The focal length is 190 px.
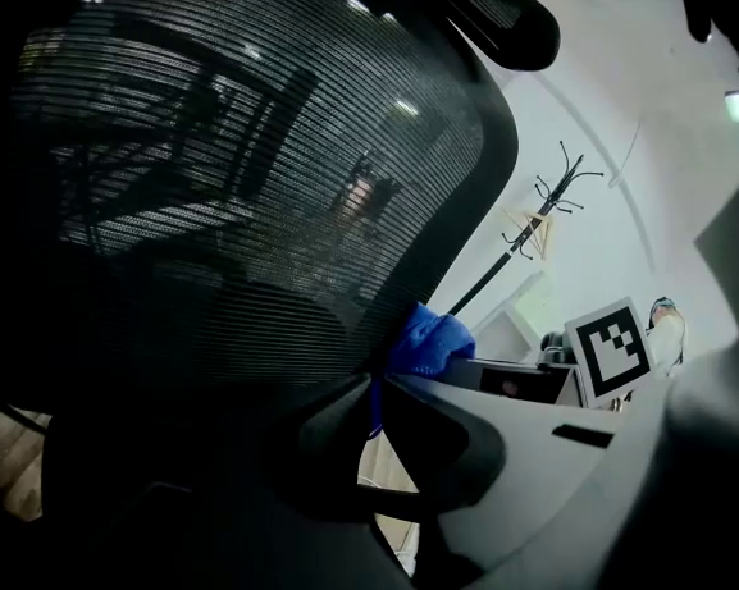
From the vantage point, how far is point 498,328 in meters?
1.229

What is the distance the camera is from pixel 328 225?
145mm

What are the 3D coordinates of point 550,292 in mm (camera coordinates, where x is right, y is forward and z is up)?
(1285, 1075, -1)

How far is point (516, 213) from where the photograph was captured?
0.880 metres

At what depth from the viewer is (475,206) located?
196mm

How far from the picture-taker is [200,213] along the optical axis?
0.093 m

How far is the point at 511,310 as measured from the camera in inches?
46.83

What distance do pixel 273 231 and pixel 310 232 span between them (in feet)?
0.091

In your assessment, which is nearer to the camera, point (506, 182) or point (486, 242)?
point (506, 182)

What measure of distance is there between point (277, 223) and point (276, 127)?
0.065 metres

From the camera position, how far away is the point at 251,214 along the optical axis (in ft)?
0.369

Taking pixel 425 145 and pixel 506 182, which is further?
pixel 506 182

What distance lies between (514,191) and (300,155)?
1.385m

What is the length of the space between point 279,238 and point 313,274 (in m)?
0.041

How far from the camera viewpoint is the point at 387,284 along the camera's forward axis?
0.203 m

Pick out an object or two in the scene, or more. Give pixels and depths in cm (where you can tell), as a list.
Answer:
- cloth [432, 339]: 18.2 cm
- mesh [224, 215]

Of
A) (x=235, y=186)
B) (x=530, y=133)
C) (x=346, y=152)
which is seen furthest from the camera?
(x=530, y=133)

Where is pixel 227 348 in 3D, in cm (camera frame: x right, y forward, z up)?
(-12.1, 14.3, -4.7)
